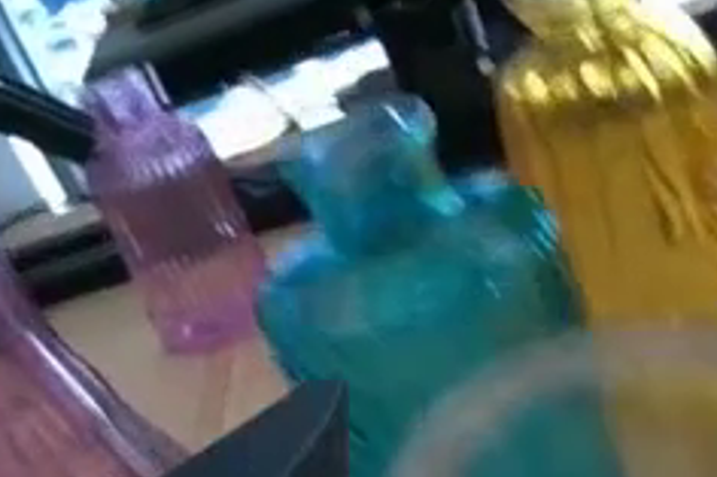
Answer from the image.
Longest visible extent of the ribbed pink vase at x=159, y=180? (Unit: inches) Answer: 5.4 inches
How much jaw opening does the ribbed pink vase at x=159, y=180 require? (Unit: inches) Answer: 2.3 inches
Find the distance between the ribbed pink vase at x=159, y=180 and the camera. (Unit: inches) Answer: 17.5 inches
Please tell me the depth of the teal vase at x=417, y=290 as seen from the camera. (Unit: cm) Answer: 17.4 centimeters
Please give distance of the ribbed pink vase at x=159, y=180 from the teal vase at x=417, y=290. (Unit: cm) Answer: 30.2 centimeters
